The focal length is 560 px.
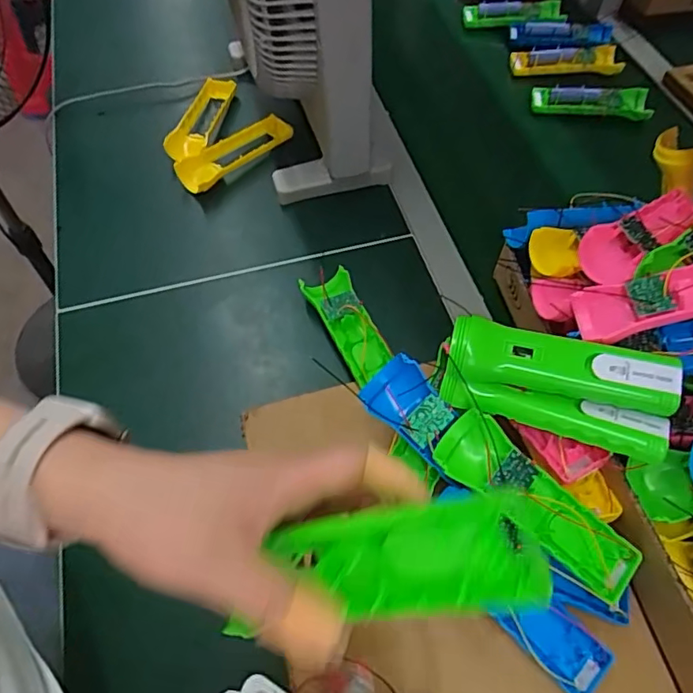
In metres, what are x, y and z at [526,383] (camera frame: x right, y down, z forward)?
(0.126, 0.026, 0.391)

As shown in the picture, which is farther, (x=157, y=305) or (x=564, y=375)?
(x=157, y=305)

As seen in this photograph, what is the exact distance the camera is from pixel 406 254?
0.644 m

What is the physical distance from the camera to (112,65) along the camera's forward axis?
59.94 inches

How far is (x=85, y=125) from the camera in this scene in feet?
2.646

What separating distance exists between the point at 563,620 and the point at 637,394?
0.169m

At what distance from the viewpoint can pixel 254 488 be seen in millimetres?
235

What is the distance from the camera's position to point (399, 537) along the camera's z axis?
22.2 centimetres

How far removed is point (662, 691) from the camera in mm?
386

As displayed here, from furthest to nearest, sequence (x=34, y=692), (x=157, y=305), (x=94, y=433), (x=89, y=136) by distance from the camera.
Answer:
(x=89, y=136) > (x=157, y=305) > (x=34, y=692) > (x=94, y=433)

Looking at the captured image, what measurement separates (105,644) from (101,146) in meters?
0.655

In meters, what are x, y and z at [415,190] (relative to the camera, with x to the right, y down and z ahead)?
(0.083, -0.188, 0.669)

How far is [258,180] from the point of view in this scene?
707 mm

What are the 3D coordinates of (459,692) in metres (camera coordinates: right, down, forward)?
(0.078, 0.239, 0.383)

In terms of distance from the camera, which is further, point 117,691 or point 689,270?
point 117,691

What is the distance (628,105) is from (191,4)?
3.647 feet

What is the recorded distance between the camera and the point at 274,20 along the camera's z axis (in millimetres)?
521

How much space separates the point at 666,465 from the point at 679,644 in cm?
12.1

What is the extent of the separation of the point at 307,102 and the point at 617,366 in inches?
18.00

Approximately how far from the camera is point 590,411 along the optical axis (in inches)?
15.10

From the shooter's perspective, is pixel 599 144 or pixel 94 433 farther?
pixel 599 144

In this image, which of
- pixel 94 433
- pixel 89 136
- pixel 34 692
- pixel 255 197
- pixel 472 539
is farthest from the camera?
pixel 89 136

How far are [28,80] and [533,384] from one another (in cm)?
209.7
